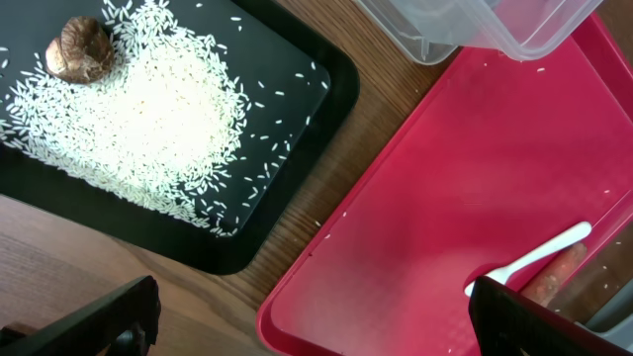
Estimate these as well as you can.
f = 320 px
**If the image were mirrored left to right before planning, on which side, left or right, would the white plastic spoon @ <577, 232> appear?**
left

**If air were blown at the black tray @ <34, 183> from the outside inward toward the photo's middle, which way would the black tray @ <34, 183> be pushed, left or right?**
right

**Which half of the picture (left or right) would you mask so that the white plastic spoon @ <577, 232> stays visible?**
left

